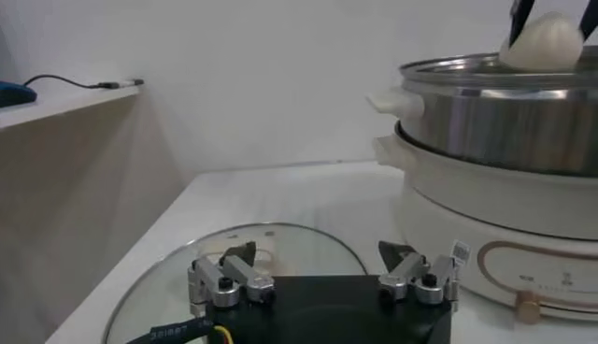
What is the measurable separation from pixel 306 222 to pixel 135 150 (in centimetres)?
46.8

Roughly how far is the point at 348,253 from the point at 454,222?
0.456ft

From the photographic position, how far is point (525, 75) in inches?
8.49

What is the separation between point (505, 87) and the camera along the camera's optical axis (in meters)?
0.23

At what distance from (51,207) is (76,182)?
0.352 feet

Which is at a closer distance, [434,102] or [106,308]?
[434,102]

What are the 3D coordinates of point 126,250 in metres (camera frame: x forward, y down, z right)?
(0.808, 0.199, -0.465)

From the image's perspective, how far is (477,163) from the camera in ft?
0.85

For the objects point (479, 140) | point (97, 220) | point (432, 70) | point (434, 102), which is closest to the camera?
point (479, 140)

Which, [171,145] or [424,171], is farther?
[171,145]

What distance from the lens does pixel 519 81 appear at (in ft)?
0.72

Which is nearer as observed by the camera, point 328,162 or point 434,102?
point 434,102

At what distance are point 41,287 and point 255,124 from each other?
0.79 meters

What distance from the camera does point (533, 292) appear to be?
26.7 cm

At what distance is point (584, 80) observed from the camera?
0.20 meters

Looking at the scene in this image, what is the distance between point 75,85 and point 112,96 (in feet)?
0.48

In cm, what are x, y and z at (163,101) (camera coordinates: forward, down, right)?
(65.9, -15.8, -30.0)

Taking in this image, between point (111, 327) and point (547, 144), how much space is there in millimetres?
432

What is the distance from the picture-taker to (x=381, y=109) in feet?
1.01

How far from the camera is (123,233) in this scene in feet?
2.58

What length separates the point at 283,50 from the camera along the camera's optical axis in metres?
0.61

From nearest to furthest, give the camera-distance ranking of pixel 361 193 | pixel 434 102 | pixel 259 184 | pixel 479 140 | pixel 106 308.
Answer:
pixel 479 140
pixel 434 102
pixel 106 308
pixel 361 193
pixel 259 184

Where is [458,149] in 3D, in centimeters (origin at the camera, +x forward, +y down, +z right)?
(27.2, -2.3, 13.9)
